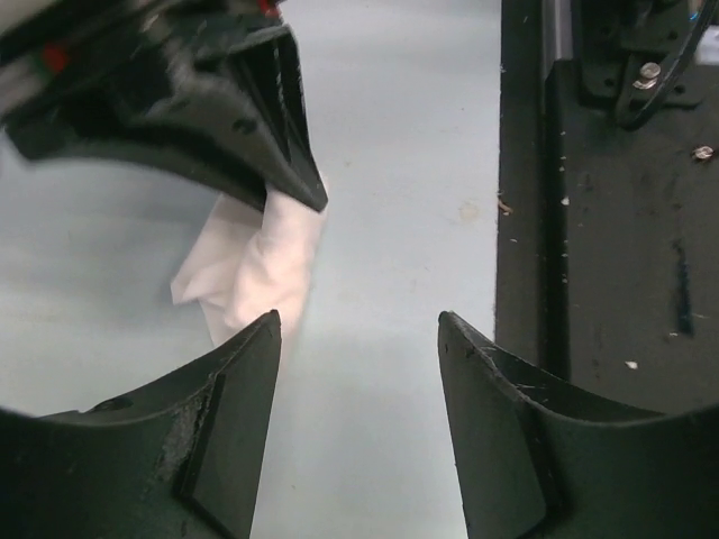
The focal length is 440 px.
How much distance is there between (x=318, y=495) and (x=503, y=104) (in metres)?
0.239

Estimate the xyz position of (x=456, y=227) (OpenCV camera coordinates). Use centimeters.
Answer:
(5.0, -2.5, 23.7)

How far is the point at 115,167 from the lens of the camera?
249mm

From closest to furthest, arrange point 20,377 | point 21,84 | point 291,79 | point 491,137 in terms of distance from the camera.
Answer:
point 21,84 < point 291,79 < point 20,377 < point 491,137

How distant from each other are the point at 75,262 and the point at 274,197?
0.405 feet

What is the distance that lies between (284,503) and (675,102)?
30.2 centimetres

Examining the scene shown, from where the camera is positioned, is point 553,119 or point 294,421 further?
point 553,119

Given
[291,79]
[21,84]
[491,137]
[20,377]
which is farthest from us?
[491,137]

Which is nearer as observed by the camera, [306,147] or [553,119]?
[306,147]

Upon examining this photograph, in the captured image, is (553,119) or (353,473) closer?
(353,473)

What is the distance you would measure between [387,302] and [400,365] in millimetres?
32

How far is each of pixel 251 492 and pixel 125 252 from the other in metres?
0.169

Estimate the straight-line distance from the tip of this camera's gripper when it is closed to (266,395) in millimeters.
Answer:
38

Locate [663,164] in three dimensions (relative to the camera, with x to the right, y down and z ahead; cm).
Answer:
(16.8, -6.1, 24.3)

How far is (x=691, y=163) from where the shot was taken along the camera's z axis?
242 mm

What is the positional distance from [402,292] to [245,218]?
89 millimetres

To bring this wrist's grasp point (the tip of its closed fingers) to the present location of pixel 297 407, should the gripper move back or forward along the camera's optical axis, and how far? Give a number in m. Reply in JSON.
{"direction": "forward", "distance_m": 0.058}

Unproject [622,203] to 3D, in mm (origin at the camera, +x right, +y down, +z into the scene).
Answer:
(141, -38, 237)

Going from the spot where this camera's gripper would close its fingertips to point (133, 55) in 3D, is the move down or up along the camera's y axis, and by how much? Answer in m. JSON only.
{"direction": "up", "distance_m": 0.069}

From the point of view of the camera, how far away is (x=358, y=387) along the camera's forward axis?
0.691 ft

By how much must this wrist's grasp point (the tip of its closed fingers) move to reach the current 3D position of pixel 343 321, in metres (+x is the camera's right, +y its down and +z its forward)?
(-0.008, 0.007, 0.071)

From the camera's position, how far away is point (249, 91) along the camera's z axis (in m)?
0.167

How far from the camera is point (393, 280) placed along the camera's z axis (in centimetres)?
22.8

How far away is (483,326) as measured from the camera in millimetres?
220

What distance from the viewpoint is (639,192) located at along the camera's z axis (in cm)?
23.9

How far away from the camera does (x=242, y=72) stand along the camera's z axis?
166 millimetres

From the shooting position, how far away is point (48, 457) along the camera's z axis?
46 mm
